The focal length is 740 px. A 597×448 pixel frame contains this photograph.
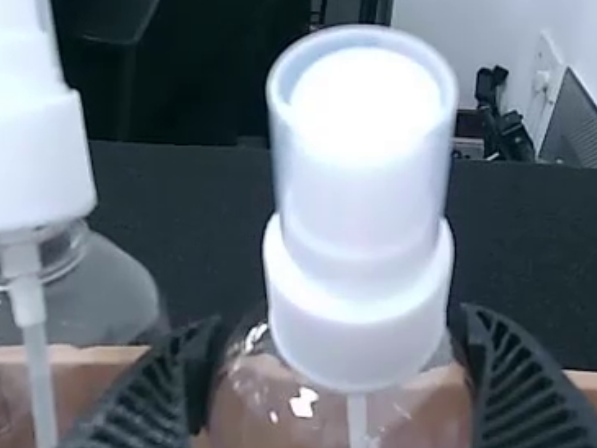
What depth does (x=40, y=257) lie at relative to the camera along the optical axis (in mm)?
112

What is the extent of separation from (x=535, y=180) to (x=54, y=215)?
0.710 ft

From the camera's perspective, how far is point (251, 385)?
11.2cm

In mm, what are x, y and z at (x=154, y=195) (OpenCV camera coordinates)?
(-50, -10, 266)

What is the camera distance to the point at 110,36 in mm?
573

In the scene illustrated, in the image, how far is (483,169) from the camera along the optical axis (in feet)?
0.94

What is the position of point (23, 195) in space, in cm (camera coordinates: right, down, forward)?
(-3.7, -0.4, 10.6)

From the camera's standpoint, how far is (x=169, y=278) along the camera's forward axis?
24.0cm

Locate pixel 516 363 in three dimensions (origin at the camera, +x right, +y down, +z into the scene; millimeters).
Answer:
(32, 21, 108)

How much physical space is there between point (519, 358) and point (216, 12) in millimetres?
620

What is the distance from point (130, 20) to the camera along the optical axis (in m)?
0.59

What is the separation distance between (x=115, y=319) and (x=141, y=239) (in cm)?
12.9

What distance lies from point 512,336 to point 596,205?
0.18m

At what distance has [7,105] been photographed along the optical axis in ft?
0.34

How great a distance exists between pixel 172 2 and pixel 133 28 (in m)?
0.08

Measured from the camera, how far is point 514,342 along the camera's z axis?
0.367 feet

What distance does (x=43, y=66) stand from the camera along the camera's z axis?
0.11 metres
